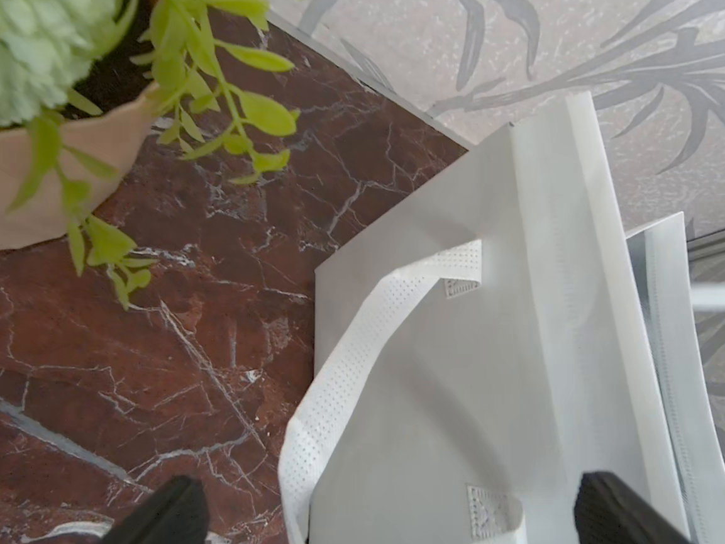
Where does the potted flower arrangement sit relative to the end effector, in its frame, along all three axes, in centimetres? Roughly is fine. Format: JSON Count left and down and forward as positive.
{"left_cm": 7, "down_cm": -9, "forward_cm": 3}

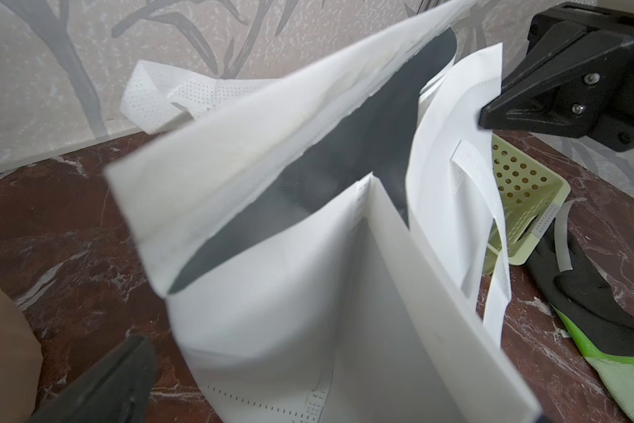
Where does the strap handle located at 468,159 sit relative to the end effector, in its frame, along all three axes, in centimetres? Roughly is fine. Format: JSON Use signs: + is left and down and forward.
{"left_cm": -13, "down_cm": -1, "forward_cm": 12}

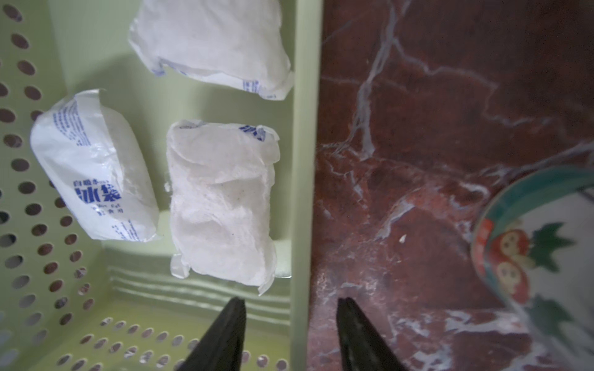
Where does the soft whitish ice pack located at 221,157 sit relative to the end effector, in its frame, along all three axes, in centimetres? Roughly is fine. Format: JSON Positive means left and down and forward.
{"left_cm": 4, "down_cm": -5, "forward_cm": 4}

